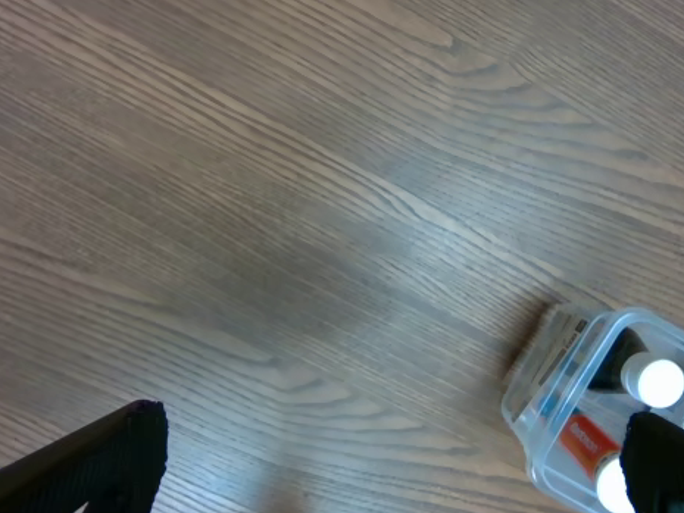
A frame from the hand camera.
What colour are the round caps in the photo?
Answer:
White
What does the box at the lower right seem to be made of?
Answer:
It seems to be made of clear plastic.
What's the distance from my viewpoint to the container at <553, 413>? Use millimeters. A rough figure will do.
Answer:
Approximately 290 mm.
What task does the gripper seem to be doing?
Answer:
Possibly packing or unpacking small bottles
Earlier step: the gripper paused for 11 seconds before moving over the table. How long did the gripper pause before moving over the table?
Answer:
11 seconds
